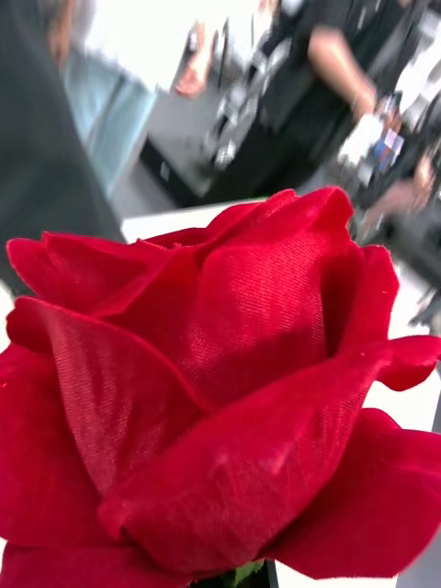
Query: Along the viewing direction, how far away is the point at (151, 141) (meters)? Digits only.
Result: 2.300
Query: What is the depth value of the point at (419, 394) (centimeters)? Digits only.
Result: 87.3
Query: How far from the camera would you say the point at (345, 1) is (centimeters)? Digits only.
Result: 124.9
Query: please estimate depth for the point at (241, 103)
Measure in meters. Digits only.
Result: 2.176
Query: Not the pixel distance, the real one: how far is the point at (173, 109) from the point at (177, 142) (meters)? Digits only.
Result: 0.953
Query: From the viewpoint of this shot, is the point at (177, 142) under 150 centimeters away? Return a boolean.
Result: false
